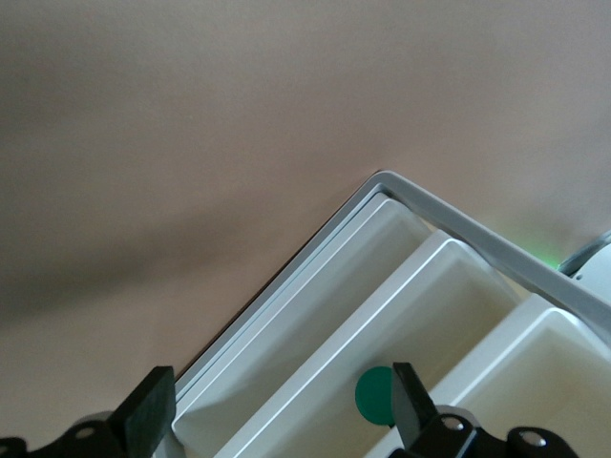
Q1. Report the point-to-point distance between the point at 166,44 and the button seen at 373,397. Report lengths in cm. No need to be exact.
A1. 25 centimetres

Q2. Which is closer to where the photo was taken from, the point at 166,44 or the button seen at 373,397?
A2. the point at 166,44

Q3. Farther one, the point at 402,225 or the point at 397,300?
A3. the point at 402,225

